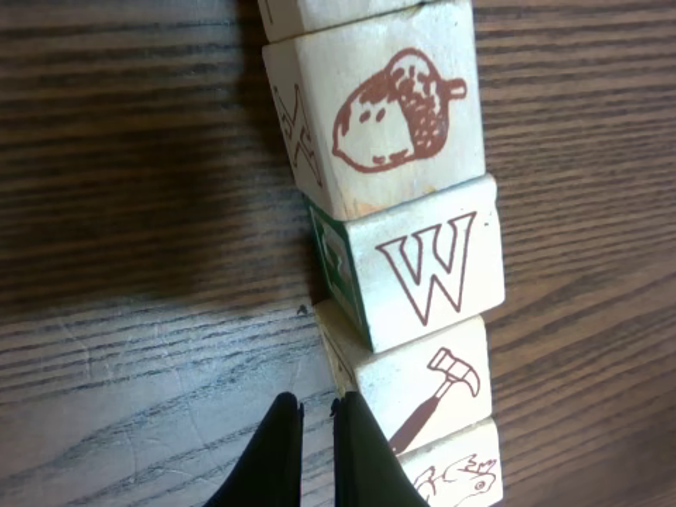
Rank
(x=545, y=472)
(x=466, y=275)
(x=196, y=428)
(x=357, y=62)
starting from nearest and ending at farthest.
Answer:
(x=357, y=62) < (x=466, y=275) < (x=196, y=428) < (x=545, y=472)

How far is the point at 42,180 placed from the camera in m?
0.087

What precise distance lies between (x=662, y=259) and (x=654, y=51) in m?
0.067

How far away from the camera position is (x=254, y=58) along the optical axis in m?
0.092

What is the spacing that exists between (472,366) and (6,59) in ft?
0.356

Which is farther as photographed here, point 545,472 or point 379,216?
point 545,472

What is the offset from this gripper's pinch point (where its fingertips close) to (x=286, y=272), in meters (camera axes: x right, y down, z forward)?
(-0.006, -0.029, 0.016)

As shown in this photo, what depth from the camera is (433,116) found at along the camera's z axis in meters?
0.076

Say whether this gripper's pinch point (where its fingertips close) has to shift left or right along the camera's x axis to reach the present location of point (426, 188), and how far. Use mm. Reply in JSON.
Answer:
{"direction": "right", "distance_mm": 21}

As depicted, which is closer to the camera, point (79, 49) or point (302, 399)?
point (79, 49)

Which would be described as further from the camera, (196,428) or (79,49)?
(196,428)

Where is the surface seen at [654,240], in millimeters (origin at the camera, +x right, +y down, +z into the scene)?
(100, -4, 149)

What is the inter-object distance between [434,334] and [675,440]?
172 mm

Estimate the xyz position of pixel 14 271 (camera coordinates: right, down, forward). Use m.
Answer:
(-0.067, 0.004, 0.091)

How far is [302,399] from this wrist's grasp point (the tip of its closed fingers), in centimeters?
3.2

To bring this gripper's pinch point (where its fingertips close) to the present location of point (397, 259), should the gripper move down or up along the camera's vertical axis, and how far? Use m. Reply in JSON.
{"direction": "up", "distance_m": 0.033}

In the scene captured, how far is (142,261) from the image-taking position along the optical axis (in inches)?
3.89

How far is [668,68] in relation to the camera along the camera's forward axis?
0.417 ft

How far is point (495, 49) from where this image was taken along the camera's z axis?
0.356 ft

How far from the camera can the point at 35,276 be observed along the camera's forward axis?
92mm

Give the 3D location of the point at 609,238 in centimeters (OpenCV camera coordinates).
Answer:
(8.2, -0.4, 14.2)

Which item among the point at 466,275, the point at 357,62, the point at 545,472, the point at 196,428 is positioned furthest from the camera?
the point at 545,472

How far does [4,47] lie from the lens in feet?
0.254

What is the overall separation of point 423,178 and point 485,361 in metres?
0.045

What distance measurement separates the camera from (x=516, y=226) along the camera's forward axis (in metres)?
0.129

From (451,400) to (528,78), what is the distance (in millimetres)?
79

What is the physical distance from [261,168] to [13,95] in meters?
0.048
